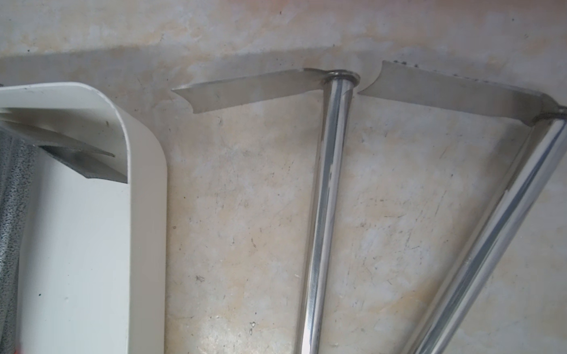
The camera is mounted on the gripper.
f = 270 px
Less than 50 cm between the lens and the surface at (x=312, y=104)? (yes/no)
Yes
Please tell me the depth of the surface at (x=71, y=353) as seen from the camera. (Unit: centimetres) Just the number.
24.4
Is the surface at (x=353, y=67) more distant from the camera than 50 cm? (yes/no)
No
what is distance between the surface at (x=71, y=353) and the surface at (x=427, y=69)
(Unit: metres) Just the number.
0.423
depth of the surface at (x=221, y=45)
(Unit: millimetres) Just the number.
257
